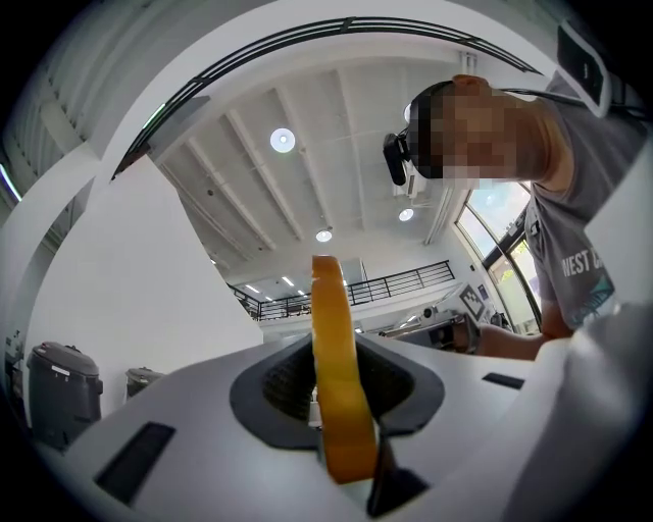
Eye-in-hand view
How far does the camera sit from the spot at pixel (468, 225)?
A) 759cm
B) 211cm
C) 400cm
Answer: C)
Assess if the spot at pixel (364, 300) is at a larger distance from the camera than the spot at pixel (229, 243).
A) No
B) Yes
Answer: A)
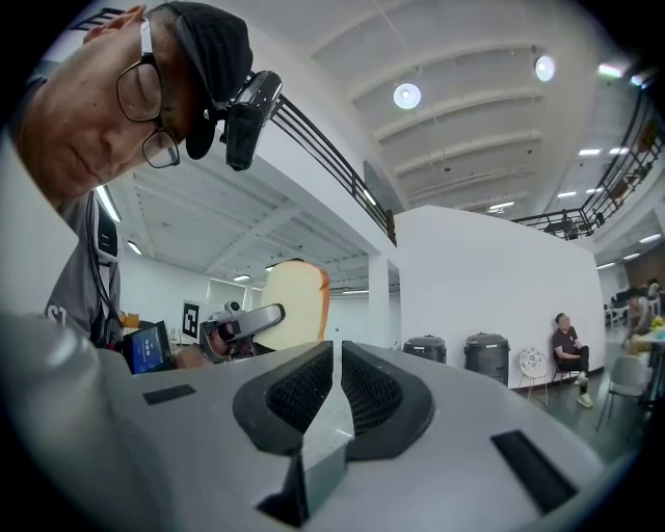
How far does the camera sit from the spot at pixel (260, 229)?
A) 194cm
B) 298cm
Answer: A)
Assess if the spot at pixel (326, 211) is at a larger distance from the camera than the spot at pixel (425, 247).
A) Yes
B) No
Answer: B)
